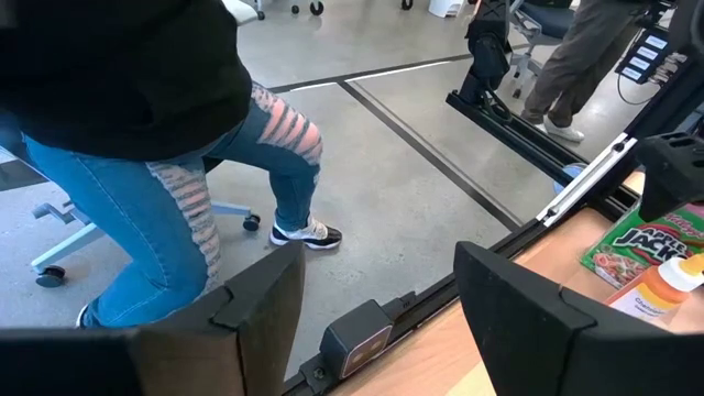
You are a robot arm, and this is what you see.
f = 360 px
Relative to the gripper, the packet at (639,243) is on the right.
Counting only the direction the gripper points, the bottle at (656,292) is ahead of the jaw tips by 17.3 cm.
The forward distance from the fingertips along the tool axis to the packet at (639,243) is 23.5 cm.
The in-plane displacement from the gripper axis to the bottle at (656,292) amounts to 26.4 cm right and 13.7 cm down.
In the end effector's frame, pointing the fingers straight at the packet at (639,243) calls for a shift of 29.2 cm right and 12.1 cm down.
